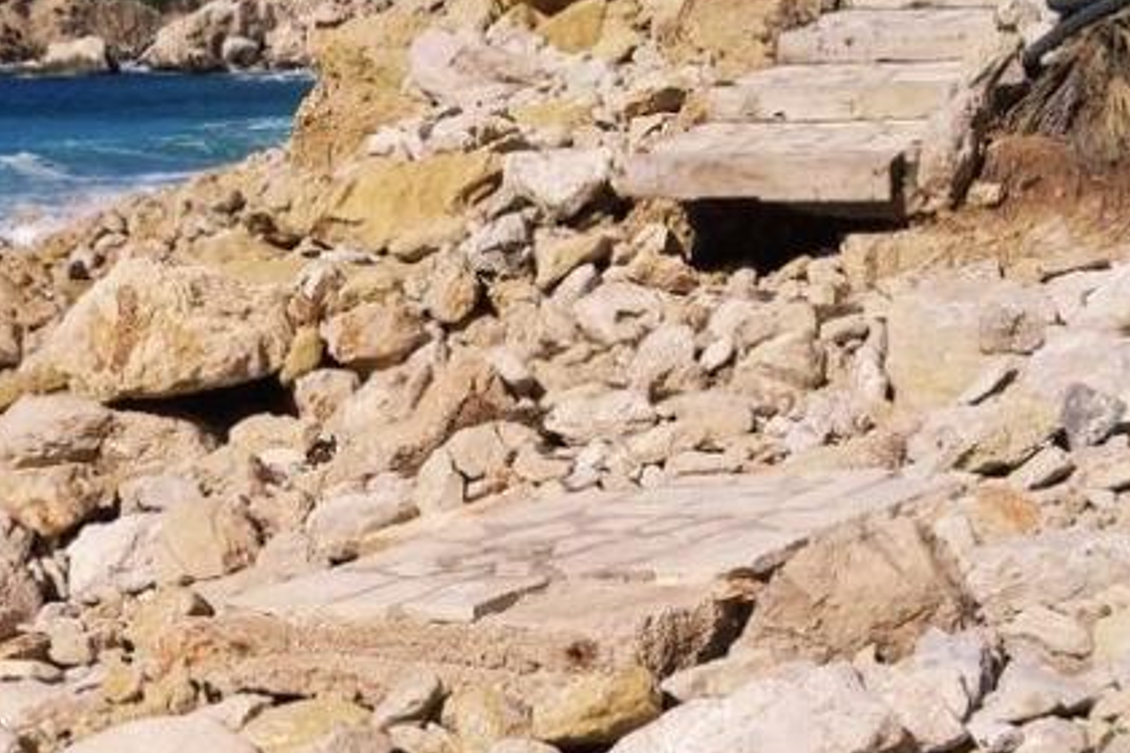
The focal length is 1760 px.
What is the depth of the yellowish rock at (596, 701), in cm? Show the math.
Edges: (530, 725), (662, 698)
True size: about 31.1 cm
Apparent size = sqrt((662 - 530)^2 + (725 - 698)^2) = 135 px
Depth = focal length * true size / apparent size = 1760 * 31.1 / 135 = 405.5 cm
